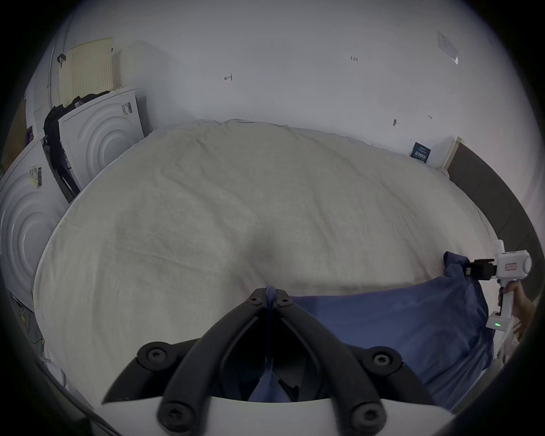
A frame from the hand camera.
between point [373, 304] and point [196, 115] which is further from camera
[A] point [196, 115]
[B] point [373, 304]
=> [A]
Is point [210, 292] at less than 400 mm from the camera?
[A] No
[B] Yes
=> [B]
Is point [381, 222] nearer the camera than point [323, 300], or is it the reverse?
[A] point [381, 222]
[B] point [323, 300]
=> [B]
When you look at this picture and think about how far things are from the camera, which would you say is nearer, point [205, 264] or point [383, 165]?
[A] point [205, 264]
[B] point [383, 165]
=> [A]
